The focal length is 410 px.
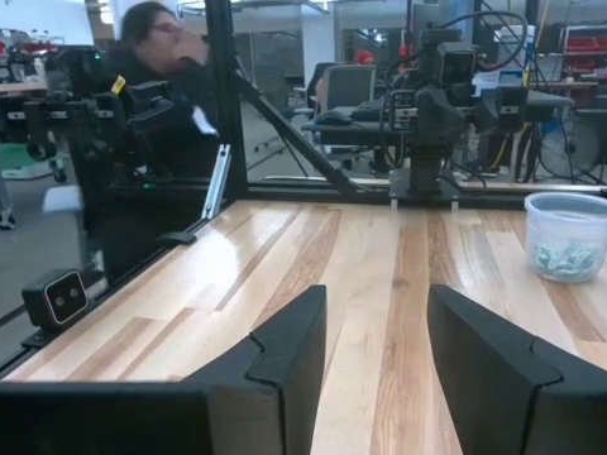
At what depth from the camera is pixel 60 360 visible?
0.393 metres

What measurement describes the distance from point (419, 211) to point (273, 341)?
0.674 metres

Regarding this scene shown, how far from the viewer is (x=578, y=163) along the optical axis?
3.095m

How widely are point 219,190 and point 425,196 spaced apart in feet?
1.219

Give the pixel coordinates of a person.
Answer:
[161,63]

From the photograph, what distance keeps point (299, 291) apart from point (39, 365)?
0.839 ft

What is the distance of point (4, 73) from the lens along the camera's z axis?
3.650 metres

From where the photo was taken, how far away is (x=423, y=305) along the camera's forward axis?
1.449 ft

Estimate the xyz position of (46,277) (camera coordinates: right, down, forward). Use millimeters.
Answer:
(-256, 50, 430)

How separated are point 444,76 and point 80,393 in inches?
23.07

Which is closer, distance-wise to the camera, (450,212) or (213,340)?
(213,340)

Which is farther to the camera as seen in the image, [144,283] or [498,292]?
[144,283]

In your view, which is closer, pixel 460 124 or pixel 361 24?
pixel 460 124

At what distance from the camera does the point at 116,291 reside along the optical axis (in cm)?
51.0

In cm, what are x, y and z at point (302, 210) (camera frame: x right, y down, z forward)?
(0.1, -3.1, 74.9)

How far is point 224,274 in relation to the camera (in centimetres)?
53.3

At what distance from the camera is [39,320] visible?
0.424 meters

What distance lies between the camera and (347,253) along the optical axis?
1.881ft
